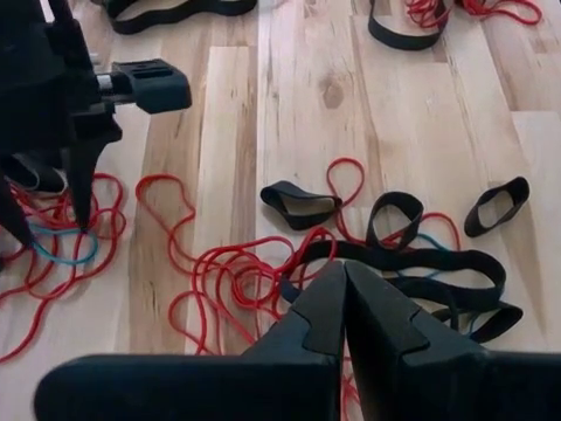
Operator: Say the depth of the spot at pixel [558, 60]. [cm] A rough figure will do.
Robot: 34
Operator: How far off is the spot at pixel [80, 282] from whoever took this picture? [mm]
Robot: 264
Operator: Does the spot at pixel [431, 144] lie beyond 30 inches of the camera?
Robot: nope
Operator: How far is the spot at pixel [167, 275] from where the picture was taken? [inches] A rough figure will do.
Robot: 10
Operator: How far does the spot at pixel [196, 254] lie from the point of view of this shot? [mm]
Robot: 269
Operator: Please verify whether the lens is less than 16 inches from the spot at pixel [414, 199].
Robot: yep
